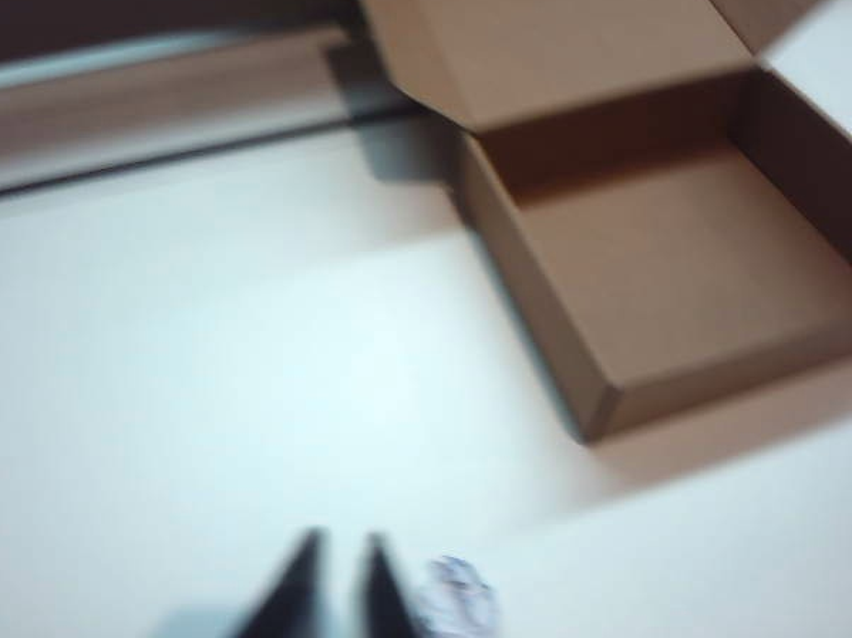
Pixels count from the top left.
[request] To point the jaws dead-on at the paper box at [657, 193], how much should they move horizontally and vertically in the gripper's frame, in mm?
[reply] It's 170 millimetres to the right and 67 millimetres down in the gripper's frame.
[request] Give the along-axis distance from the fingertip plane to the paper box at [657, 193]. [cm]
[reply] The paper box at [657, 193]: 34.5 centimetres.
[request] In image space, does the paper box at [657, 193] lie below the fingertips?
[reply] No.
